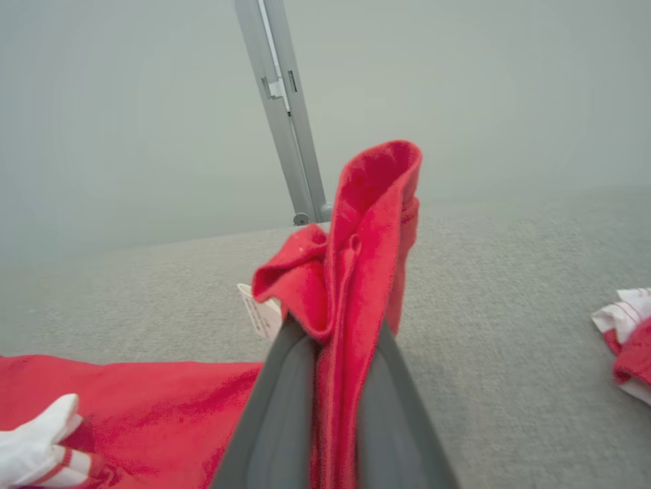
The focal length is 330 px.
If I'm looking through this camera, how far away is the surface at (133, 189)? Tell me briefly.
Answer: 0.720 metres or so.
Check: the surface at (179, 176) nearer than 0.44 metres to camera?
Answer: Nope.
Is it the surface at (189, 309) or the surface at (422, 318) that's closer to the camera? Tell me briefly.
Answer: The surface at (422, 318) is closer.
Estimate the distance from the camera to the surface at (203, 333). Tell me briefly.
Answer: Its depth is about 0.261 metres.
